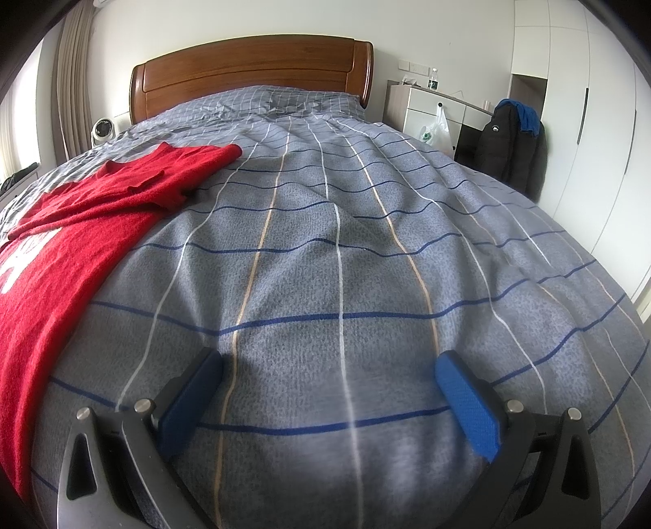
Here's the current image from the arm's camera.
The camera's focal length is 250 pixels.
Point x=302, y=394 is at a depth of 8 centimeters.
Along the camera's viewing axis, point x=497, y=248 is 17 centimeters out.
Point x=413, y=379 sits 9 centimeters from the camera.
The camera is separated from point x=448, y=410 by 8 centimeters.
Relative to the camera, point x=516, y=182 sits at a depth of 123 centimeters.
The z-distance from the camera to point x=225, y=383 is 9 centimeters.
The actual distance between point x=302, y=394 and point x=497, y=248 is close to 18 centimeters.
